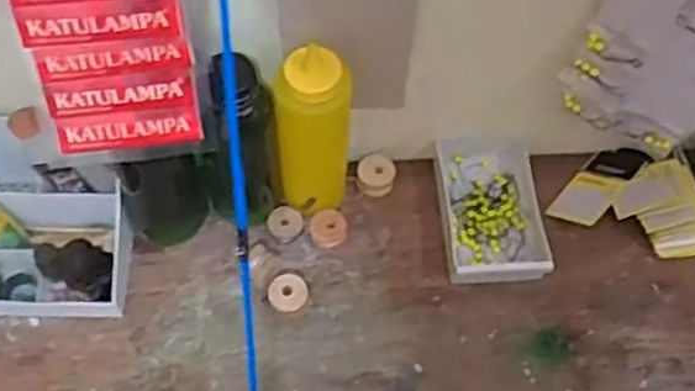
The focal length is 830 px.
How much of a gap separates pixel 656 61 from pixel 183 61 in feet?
1.104

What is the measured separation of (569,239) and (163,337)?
36.8cm

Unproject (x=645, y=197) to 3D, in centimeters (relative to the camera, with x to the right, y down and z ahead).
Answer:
(25.8, 0.3, 72.8)

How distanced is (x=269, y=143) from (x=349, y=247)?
0.125m

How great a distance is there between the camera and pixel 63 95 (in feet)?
1.835

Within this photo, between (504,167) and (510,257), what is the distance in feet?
0.294

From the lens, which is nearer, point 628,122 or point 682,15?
point 682,15

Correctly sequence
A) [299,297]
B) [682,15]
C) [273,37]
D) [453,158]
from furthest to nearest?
[453,158]
[299,297]
[273,37]
[682,15]

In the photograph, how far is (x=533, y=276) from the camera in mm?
714

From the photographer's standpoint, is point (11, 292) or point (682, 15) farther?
point (11, 292)

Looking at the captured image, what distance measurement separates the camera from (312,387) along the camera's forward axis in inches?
26.95

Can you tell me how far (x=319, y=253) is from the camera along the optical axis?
73.6cm

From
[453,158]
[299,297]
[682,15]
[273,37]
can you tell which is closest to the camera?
[682,15]

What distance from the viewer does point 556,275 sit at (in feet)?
2.465

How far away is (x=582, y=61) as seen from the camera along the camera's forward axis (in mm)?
652

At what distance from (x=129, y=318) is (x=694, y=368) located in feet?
1.576

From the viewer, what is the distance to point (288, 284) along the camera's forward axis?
702 mm

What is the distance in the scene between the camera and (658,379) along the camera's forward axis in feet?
2.280

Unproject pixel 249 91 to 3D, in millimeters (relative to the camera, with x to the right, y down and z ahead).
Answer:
(-71, -75, 611)

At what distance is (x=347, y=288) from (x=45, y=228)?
27.3 centimetres

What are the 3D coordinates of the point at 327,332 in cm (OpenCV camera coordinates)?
(-1.7, 11.8, 70.7)

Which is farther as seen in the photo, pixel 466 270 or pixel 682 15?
pixel 466 270

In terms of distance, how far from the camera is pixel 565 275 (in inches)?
29.56
